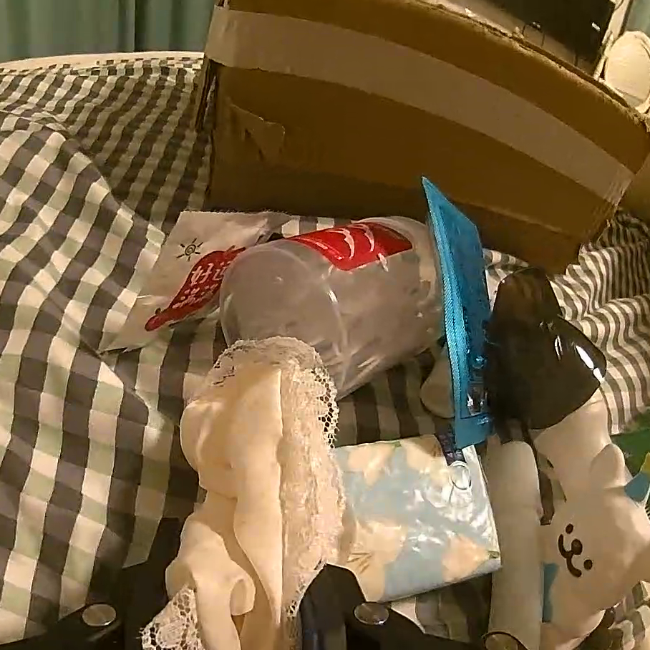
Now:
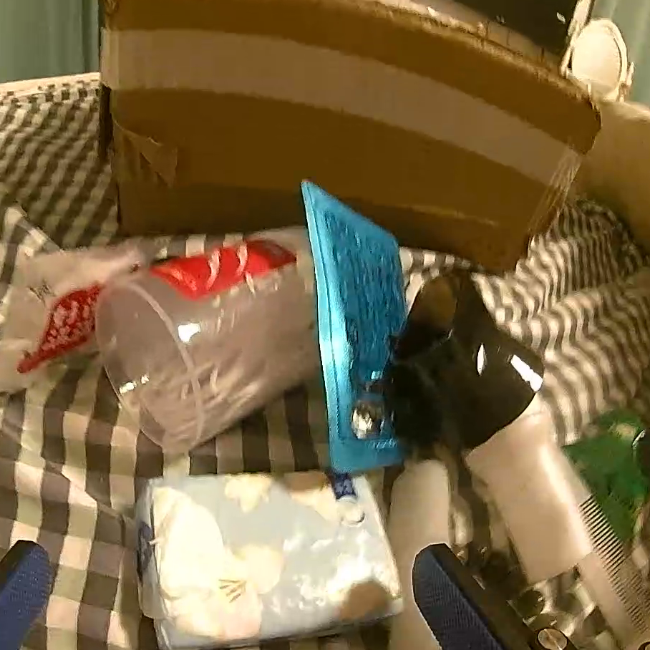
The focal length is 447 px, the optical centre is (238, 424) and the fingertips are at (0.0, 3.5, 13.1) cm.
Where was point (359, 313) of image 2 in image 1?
[467, 301]
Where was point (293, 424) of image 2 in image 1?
[396, 396]
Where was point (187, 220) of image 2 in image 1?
[267, 198]
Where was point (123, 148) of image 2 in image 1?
[229, 123]
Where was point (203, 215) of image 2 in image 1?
[281, 195]
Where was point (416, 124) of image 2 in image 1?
[495, 129]
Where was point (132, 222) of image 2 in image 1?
[219, 196]
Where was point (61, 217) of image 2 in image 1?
[146, 185]
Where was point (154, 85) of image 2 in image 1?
[266, 67]
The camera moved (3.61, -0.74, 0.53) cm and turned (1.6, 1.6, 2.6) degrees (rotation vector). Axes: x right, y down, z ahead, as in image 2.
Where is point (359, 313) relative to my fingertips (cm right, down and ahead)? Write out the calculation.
Same point in image 1: (467, 301)
Lens distortion: too large to triangulate
Depth by eye ≈ 13.6 cm
Right of the camera ≈ 3.9 cm
Down from the camera ≈ -3.6 cm
Offset = (right, down, depth) − fingertips = (3.9, -3.6, 13.6) − (0.0, 3.5, 13.1) = (3.9, -7.1, 0.5) cm
Between the fingers? no
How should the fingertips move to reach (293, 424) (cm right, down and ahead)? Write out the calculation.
Same point in image 1: (396, 396)
Lens distortion: small
Corrected for the turn = (396, 396) rotated by (-1.6, -1.6, -2.6) degrees = (381, 402)
Disparity in x = 381 − 293 = 88 px
Pixels from centre = 381 − 238 = 143 px
Depth = (focal length × move right − pixels from centre × move ahead) / disparity = (447 × 3.61 − 143 × 0.53) / 88 = (1613.67 − 75.79) / 88 = 1537.88 / 88 = 17.5 cm
Right of the camera = (x − centre x) × depth / focal length = (293 − 238) × 17.5 / 447 = 2.2 cm
Down from the camera = (y − centre y) × depth / focal length = (424 − 424) × 17.5 / 447 = 0.0 cm
Offset = (right, down, depth) − fingertips = (2.2, 0.0, 17.5) − (0.0, 3.5, 13.1) = (2.2, -3.5, 4.4) cm
Between the fingers? no
